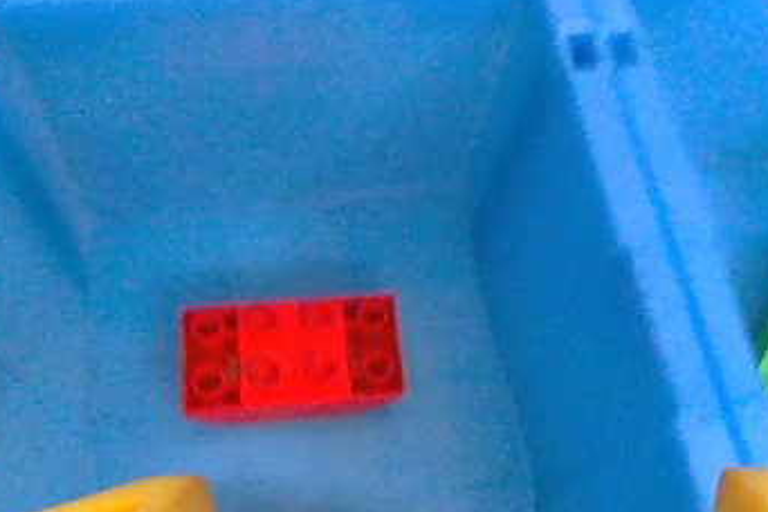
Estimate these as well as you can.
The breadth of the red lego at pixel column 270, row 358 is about 3.4 centimeters.
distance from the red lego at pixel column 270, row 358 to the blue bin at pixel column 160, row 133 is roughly 7.1 centimeters
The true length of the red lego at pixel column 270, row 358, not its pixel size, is 6.2 centimeters.
